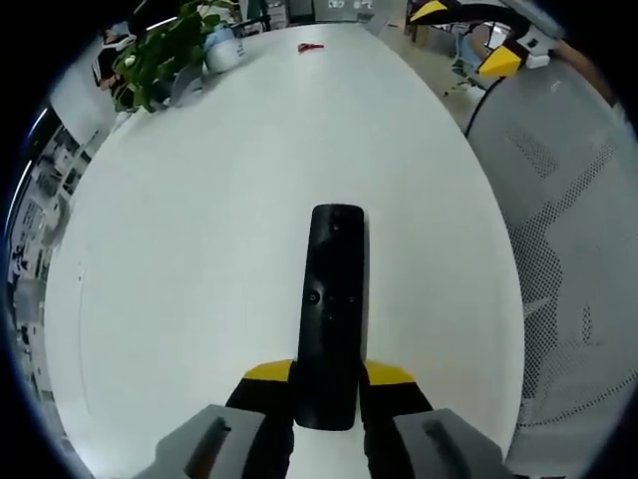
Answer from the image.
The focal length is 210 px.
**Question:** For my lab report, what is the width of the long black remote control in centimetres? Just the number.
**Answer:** 3.4

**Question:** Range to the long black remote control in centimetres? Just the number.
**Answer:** 10.3

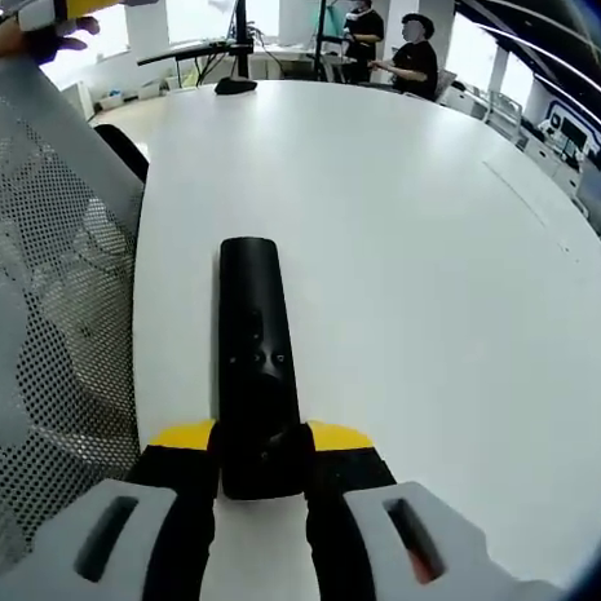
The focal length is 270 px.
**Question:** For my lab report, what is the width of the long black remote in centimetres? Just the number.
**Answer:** 3.4

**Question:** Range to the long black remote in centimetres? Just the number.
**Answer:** 10.7

